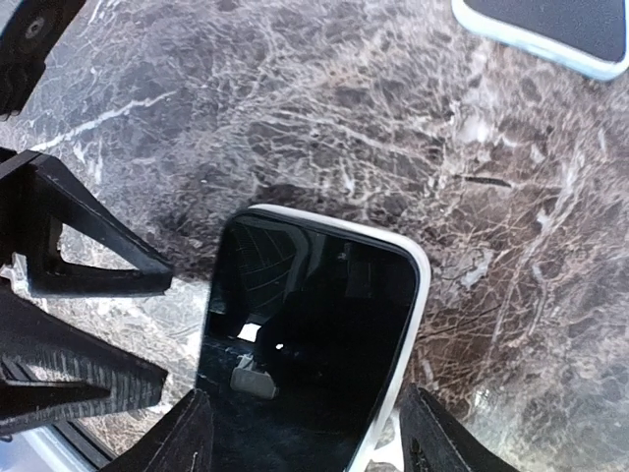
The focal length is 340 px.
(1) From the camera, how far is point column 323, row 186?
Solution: Approximately 125 mm
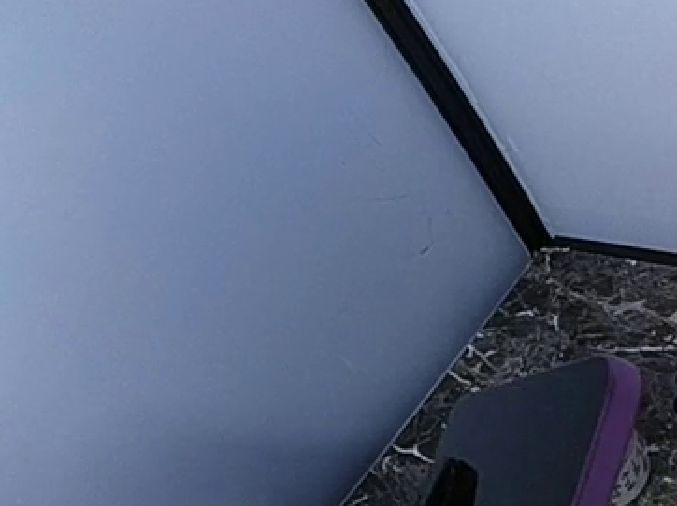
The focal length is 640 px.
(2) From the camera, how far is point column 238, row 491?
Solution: Approximately 721 mm
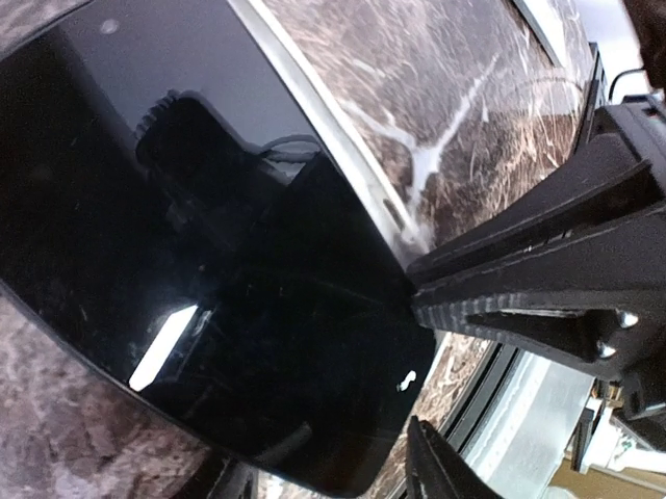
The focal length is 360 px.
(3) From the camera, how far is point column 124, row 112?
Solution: Approximately 63 mm
